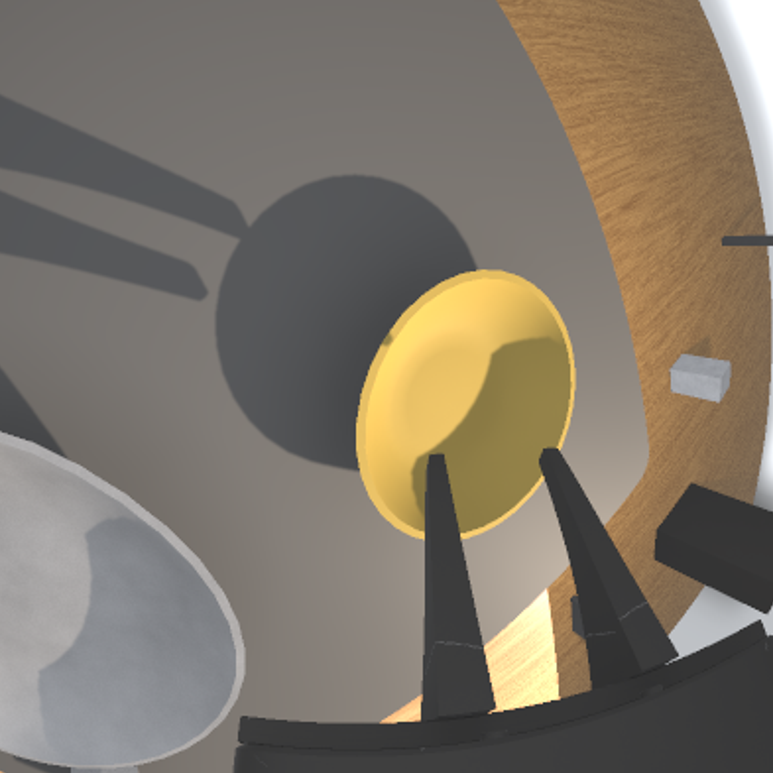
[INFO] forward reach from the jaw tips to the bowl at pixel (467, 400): 1.9 in
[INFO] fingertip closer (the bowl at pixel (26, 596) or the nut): the bowl
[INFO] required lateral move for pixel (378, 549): left
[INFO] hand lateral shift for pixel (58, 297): left by 5.3 in
